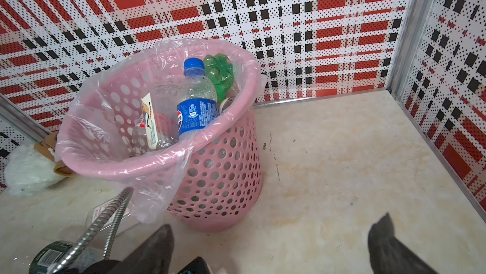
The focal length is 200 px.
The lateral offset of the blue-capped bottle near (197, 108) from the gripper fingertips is 0.096 meters to the left.
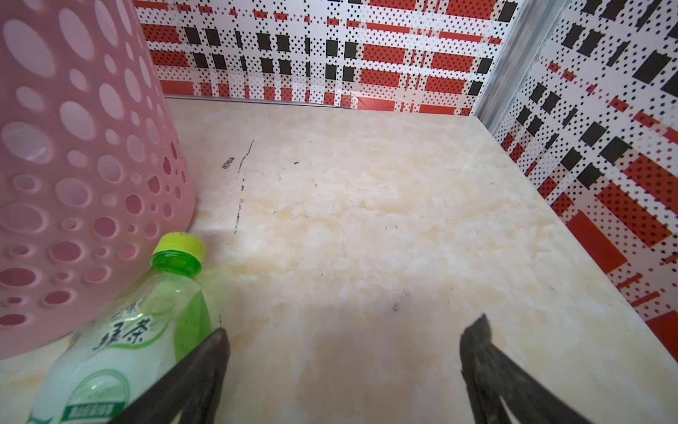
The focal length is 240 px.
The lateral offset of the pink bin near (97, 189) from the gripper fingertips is 0.128 meters to the left.
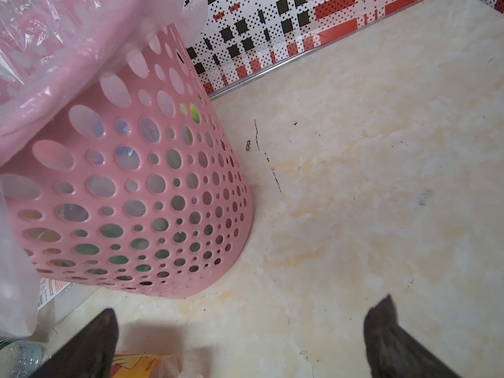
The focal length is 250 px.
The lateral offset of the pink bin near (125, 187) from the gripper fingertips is 0.069 meters to the left.
